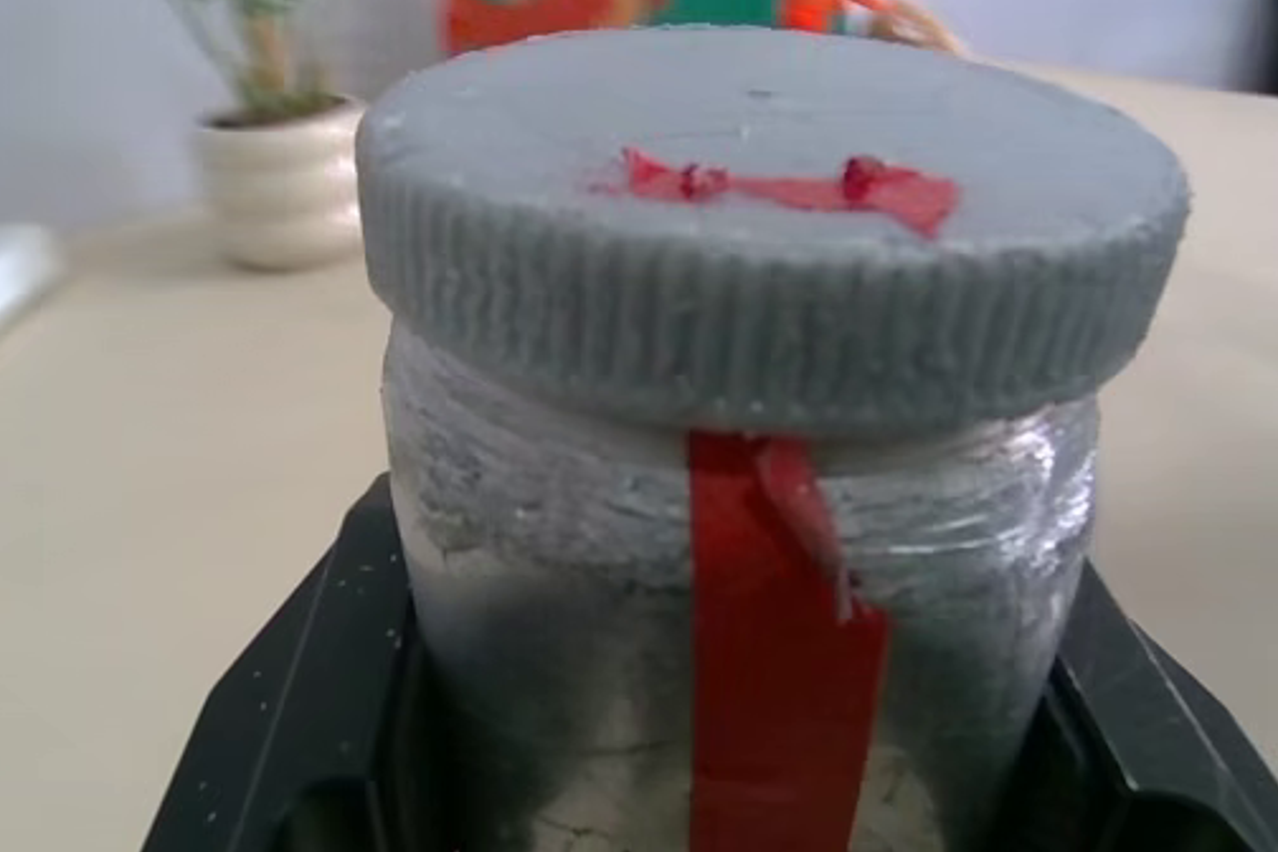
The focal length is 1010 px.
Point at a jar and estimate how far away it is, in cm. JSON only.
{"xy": [729, 802], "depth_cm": 5.9}
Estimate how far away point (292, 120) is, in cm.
53.1
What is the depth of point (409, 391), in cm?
6.0
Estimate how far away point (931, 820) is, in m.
0.062
